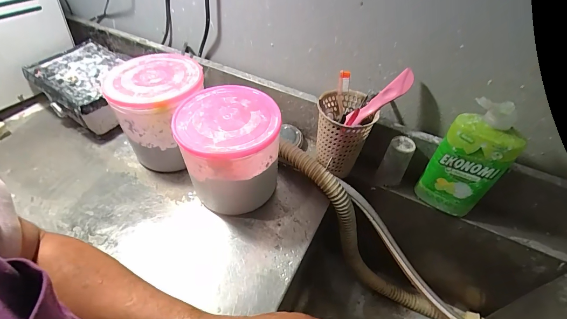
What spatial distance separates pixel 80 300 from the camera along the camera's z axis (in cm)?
29.5

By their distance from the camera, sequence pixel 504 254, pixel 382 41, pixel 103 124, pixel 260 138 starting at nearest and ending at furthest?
pixel 260 138 < pixel 382 41 < pixel 504 254 < pixel 103 124

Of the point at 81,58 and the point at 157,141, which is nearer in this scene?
the point at 157,141

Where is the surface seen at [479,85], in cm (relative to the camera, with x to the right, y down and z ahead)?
(29.7, -11.1, 46.6)

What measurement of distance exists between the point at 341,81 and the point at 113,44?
61.9 cm

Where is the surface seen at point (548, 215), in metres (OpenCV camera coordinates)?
(0.441, 0.093, 0.511)

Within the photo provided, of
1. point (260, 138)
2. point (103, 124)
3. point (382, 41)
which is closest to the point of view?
point (260, 138)

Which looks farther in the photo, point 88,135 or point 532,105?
point 88,135

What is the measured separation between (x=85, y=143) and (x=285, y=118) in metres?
0.417

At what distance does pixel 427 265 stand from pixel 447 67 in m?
0.443

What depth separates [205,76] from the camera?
27.07 inches

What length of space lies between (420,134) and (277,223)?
0.982 feet

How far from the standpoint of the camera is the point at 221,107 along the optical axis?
475 millimetres

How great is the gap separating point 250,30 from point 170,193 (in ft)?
1.122

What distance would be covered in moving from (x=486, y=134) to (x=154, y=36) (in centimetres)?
73.4

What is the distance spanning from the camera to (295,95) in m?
0.606

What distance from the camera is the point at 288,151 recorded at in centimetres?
56.5

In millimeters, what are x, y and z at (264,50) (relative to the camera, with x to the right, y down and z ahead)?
(-39, -221, 627)

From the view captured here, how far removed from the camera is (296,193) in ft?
1.853

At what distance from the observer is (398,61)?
49.5 centimetres

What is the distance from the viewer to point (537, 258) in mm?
525

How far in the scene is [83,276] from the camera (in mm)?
307

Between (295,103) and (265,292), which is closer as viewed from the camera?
(265,292)
